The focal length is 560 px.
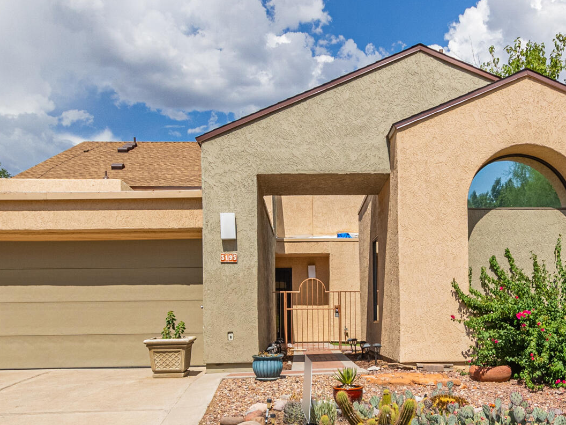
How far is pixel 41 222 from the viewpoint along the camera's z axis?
35.7 ft

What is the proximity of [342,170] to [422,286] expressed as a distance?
2.54 metres

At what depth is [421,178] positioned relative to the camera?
9906 millimetres

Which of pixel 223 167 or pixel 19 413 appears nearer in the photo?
pixel 19 413

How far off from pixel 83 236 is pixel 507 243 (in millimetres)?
8172

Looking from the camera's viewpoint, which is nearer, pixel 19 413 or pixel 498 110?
pixel 19 413

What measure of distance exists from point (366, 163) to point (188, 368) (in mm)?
5135

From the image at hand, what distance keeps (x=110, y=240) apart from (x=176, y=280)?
158 cm

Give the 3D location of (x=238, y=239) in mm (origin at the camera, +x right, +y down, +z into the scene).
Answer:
(-805, 480, 10287)

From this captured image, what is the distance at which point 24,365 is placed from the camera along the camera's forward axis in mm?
11456

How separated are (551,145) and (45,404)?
9.14m

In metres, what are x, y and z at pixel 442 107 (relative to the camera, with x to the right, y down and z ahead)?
(2.84, -1.88, 9.85)

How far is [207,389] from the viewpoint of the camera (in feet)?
28.8

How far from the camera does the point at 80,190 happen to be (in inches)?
501

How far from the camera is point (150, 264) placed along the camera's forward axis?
11.4m

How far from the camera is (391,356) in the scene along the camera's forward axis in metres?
10.5

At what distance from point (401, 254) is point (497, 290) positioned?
5.67 ft

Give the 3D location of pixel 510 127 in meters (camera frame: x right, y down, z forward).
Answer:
(4.03, -1.51, 9.86)

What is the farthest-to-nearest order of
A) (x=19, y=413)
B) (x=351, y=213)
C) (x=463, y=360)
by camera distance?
(x=351, y=213), (x=463, y=360), (x=19, y=413)

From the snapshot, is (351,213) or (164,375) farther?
(351,213)

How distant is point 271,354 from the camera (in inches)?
390

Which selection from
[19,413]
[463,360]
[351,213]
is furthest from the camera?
[351,213]

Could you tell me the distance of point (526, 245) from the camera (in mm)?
10321
